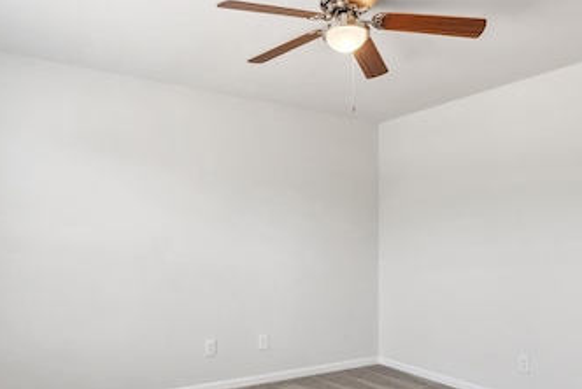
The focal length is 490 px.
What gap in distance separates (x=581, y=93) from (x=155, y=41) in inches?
110

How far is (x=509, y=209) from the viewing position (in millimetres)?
3792

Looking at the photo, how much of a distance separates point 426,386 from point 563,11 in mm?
2889

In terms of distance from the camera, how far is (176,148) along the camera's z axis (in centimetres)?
393

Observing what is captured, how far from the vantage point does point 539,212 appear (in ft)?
11.8

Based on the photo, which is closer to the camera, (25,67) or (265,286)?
(25,67)

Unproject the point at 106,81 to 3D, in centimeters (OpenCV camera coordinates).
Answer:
(-134, -79, 367)

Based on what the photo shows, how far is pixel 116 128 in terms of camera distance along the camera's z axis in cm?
368

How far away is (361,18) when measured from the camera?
2762 mm

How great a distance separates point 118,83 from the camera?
12.2 ft

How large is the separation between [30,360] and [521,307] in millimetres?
3539

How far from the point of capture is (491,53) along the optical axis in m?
3.29

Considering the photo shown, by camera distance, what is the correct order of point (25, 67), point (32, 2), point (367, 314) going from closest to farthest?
point (32, 2), point (25, 67), point (367, 314)

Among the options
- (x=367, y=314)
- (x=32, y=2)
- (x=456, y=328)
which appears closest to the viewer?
(x=32, y=2)

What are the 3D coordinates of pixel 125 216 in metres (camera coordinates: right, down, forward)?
(-1.24, 0.18, 3.65)

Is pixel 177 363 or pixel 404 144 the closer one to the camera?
pixel 177 363

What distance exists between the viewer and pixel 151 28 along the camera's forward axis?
9.79ft

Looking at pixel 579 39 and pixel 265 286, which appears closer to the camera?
pixel 579 39

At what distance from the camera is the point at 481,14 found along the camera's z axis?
2.79 metres

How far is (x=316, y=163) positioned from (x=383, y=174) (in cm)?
76

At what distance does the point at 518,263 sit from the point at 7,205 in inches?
143

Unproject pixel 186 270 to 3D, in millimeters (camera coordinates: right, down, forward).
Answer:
(-836, 627, 3862)

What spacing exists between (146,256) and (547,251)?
9.69 ft
